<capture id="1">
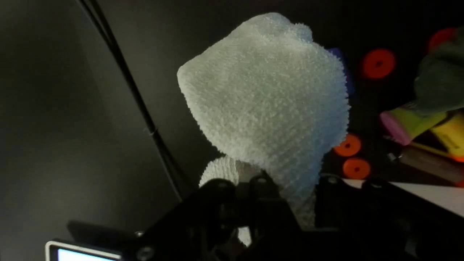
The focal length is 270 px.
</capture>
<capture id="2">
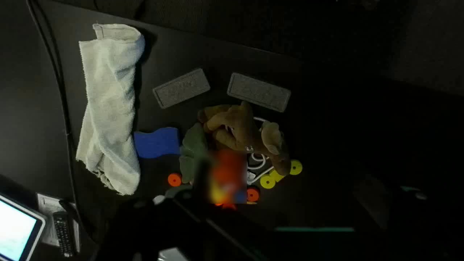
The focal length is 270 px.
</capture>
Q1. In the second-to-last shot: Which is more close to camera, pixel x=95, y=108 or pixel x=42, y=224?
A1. pixel x=95, y=108

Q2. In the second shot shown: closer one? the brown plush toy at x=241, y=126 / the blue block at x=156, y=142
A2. brown plush toy

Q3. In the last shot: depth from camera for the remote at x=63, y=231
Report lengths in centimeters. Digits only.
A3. 77.9

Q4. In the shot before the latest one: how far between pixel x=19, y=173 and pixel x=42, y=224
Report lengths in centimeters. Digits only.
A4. 14.3

